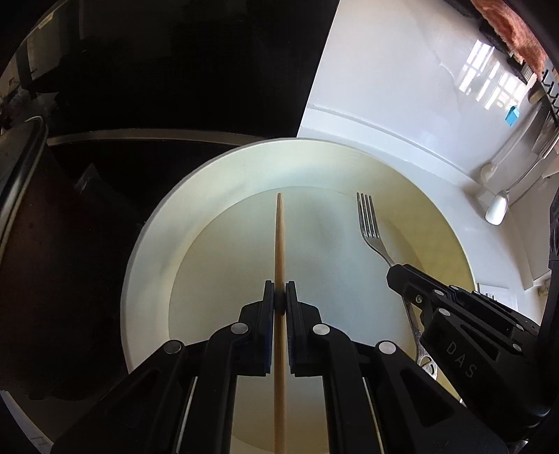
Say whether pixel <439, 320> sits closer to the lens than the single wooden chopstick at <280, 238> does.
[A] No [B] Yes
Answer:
B
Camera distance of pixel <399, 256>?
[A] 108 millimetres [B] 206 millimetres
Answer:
B
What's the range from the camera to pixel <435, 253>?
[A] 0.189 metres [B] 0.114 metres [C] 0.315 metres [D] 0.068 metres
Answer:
A
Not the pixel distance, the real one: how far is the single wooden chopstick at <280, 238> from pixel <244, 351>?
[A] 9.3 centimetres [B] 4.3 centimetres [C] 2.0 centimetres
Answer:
A
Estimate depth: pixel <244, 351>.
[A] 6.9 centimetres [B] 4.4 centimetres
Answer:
A
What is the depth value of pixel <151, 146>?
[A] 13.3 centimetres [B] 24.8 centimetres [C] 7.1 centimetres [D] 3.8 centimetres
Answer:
B
